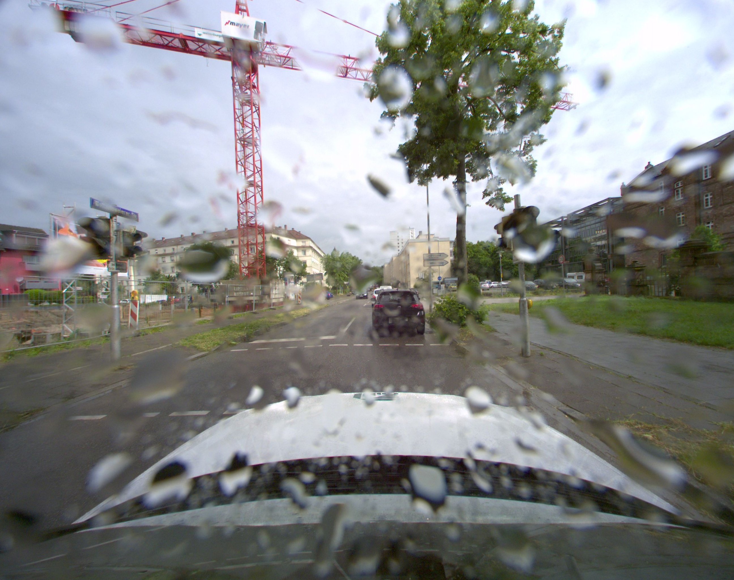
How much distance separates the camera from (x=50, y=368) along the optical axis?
5.61m

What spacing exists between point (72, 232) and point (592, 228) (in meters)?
76.0

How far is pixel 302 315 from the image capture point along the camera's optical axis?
17.5 m

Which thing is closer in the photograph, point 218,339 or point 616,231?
point 218,339

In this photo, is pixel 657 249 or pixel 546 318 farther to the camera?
pixel 657 249

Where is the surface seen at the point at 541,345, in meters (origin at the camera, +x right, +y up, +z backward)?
(3.78, -1.26, -6.16)

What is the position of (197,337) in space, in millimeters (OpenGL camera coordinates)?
(-5603, -1565, -8817)

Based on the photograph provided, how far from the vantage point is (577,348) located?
5636 mm

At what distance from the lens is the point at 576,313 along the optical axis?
32.5 ft

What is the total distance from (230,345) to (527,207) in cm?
870

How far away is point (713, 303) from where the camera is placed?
10299 mm

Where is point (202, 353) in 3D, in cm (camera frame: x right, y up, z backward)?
(-462, -176, -746)

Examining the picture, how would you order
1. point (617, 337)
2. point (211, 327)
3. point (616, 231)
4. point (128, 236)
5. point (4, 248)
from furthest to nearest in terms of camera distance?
point (616, 231) > point (4, 248) > point (211, 327) > point (617, 337) > point (128, 236)

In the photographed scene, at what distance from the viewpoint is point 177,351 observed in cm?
753

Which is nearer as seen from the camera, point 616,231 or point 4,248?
point 4,248

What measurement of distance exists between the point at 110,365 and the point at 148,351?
127 centimetres

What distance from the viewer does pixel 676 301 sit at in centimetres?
1243

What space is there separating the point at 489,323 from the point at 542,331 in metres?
2.19

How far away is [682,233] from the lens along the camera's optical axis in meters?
40.6

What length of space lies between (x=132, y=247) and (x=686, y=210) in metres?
62.3

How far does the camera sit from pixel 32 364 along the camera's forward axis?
607 centimetres

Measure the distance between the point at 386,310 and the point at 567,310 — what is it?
8139 mm

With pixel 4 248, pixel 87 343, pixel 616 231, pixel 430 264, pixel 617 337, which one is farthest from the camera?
pixel 616 231
